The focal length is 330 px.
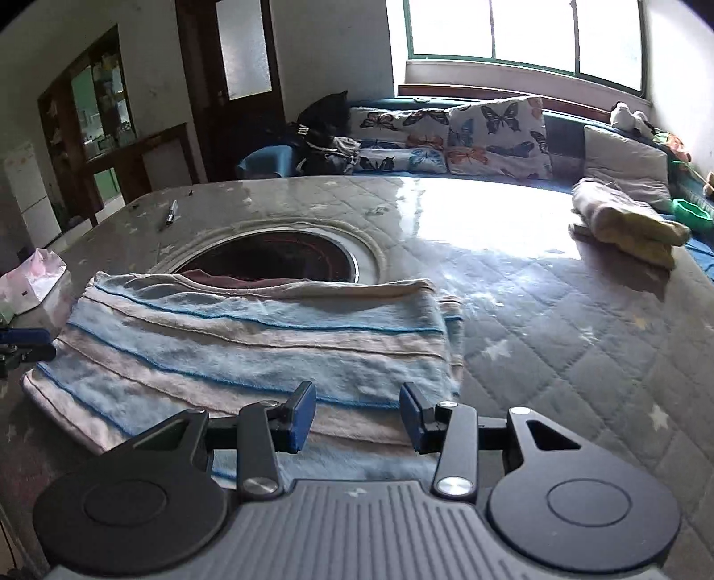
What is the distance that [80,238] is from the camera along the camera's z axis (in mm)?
555

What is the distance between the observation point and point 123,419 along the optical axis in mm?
184

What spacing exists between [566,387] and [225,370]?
243 millimetres

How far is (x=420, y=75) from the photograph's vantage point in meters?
2.087

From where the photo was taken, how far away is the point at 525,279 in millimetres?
287

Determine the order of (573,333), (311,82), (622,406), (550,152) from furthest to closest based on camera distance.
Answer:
1. (311,82)
2. (550,152)
3. (573,333)
4. (622,406)

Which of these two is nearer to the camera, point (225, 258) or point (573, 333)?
point (573, 333)

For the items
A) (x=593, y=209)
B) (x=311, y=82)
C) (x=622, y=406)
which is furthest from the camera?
(x=311, y=82)

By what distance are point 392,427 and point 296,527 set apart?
0.128 metres

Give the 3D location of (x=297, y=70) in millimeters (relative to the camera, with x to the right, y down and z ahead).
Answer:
(-404, -1606, 1786)

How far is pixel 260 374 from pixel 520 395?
0.569 feet

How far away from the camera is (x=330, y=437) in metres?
0.170

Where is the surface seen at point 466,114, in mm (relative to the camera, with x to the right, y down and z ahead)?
(599, -1062, 1515)

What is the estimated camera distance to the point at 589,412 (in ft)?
0.559

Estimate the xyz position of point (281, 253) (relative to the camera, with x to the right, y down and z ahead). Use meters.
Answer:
(-0.088, -0.063, 0.370)

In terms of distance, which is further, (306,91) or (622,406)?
(306,91)

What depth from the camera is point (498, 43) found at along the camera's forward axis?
181.6 cm

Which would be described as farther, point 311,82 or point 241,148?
point 241,148

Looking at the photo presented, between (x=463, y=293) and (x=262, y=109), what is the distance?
8.465ft

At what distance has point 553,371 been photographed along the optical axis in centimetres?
20.2

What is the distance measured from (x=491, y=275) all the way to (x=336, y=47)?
2123mm

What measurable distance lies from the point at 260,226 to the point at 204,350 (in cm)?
24.4

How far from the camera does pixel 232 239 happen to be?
1.353 ft
